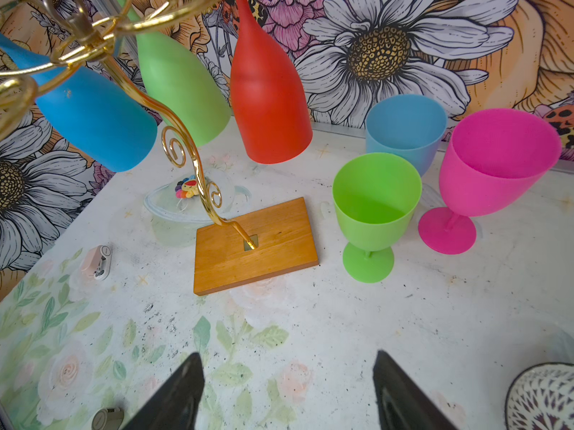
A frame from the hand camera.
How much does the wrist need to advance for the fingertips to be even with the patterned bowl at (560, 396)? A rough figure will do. 0.08 metres.
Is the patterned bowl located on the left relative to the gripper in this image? Nope.
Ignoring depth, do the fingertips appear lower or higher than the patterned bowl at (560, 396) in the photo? Higher.
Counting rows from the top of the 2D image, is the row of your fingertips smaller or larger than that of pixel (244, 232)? Larger.
